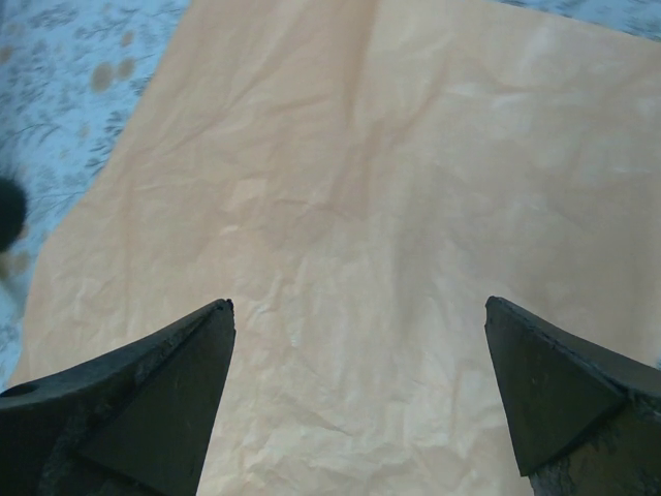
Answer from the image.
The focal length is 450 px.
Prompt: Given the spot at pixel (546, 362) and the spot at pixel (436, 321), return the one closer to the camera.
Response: The spot at pixel (546, 362), by the look of it.

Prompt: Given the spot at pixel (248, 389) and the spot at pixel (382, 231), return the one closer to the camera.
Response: The spot at pixel (382, 231), by the look of it.

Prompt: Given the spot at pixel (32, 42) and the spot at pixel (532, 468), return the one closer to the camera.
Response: The spot at pixel (532, 468), by the look of it.

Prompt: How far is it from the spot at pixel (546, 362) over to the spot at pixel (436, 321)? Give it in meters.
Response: Best guess: 0.224 m.

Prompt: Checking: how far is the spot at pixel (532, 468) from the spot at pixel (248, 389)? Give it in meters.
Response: Straight line: 0.308 m.

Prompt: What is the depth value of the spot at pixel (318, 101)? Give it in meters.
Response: 0.391 m, roughly.

